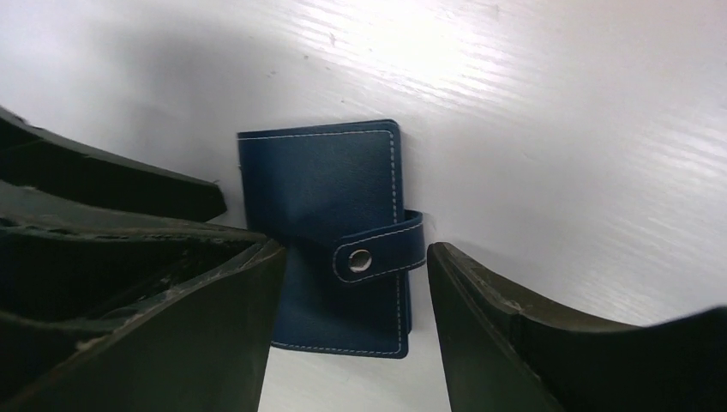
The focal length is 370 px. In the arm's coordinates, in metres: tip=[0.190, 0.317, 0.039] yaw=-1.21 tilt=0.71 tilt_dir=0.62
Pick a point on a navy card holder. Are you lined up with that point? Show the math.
Navy card holder: pixel (333, 206)
Going straight down, the gripper lands at: (355, 248)
Error right in the picture ≈ -0.012 m
Error up in the picture ≈ 0.015 m
Picture right, in the arm's axes = (cos(yaw), sin(yaw)) = (cos(-1.21), sin(-1.21)) = (0.353, -0.936)
Picture up, in the arm's axes = (-sin(yaw), cos(yaw)) = (0.936, 0.353)
Move = error right · picture right + error up · picture up = -0.012 · (0.353, -0.936) + 0.015 · (0.936, 0.353) = (0.010, 0.017) m
Target = tip + move = (0.190, 0.317) + (0.010, 0.017) = (0.200, 0.334) m
Length of the move = √(0.010² + 0.017²) = 0.01972 m
Lined up (within 0.02 m)? 0.01972 < 0.02, so yes
